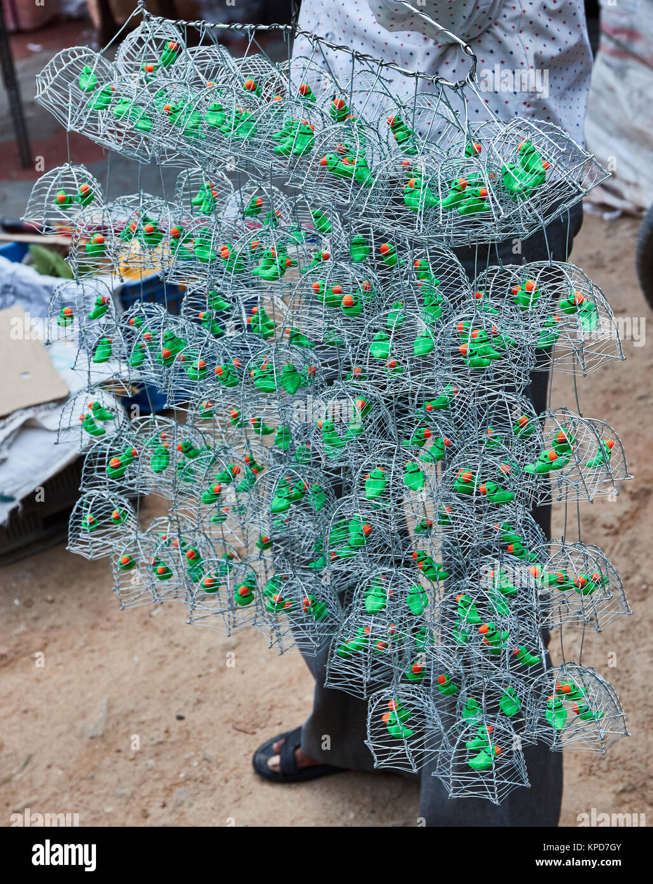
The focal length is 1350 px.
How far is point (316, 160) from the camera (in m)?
1.556
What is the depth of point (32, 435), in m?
2.575
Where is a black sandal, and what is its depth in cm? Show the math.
Pixel: (288, 761)
Opposite edges: (254, 753), (343, 770)
Size in pixels = √((343 - 254)² + (770 - 753)²) = 91 px
Physical size ≈ 14.8 cm
Depth = focal length × physical size / size in pixels = 1350 × 14.8 / 91 = 219.6 cm
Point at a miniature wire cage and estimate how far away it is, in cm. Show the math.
Pixel: (558, 313)
Opposite edges: (491, 267), (622, 357)
Size in pixels = √((622 - 491)² + (357 - 267)²) = 159 px
Physical size ≈ 18.4 cm
Depth = focal length × physical size / size in pixels = 1350 × 18.4 / 159 = 156.2 cm
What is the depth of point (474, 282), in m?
1.596
